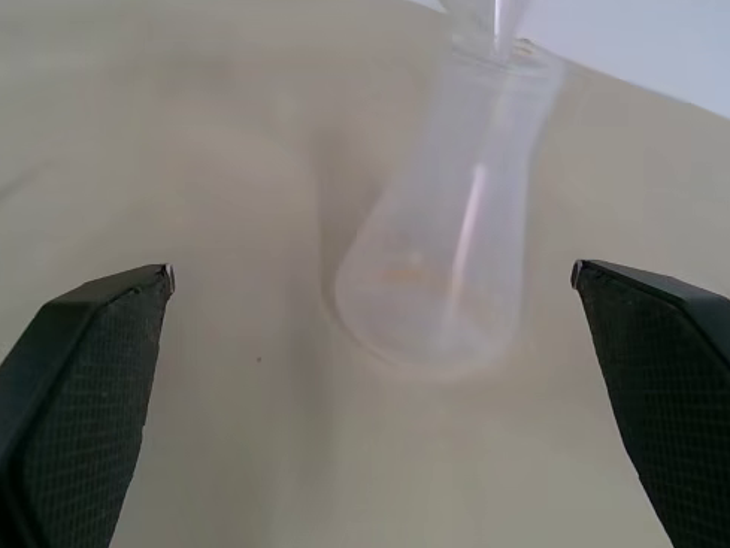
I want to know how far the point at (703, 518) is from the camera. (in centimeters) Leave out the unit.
7.0
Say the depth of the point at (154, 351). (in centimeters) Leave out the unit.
9.0
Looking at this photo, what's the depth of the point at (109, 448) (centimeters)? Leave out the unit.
7.3
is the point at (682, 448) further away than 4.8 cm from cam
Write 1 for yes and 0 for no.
1
